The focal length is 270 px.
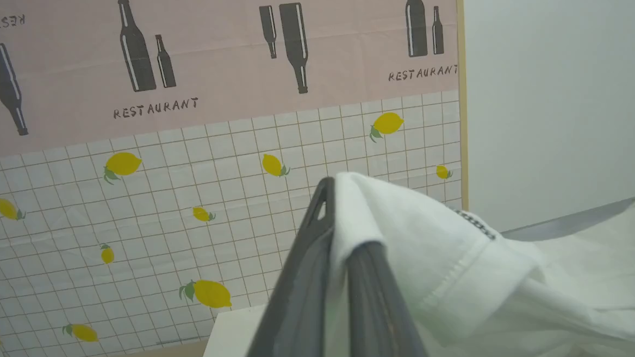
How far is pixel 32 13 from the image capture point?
19.17 inches

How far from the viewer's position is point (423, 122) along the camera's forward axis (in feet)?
2.089

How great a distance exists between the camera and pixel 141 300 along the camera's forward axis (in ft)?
2.217

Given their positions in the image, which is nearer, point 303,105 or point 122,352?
point 303,105

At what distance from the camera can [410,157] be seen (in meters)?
0.656

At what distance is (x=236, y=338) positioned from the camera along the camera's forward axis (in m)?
0.627

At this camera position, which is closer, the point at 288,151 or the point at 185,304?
the point at 288,151

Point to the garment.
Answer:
(441,263)

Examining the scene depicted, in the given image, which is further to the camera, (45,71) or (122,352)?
(122,352)

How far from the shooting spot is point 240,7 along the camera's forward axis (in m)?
0.533

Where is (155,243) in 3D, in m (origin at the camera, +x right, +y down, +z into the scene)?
(-0.384, 0.153, 0.642)

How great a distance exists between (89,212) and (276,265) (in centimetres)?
44.5

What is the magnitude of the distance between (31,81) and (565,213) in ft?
5.364

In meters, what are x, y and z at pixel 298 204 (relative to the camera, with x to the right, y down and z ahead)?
(-0.048, 0.062, 0.656)

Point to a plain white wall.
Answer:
(566, 90)

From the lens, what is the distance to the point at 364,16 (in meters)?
0.565

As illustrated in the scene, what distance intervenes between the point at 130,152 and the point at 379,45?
23.57 inches

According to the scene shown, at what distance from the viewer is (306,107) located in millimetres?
601

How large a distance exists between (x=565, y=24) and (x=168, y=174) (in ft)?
4.151
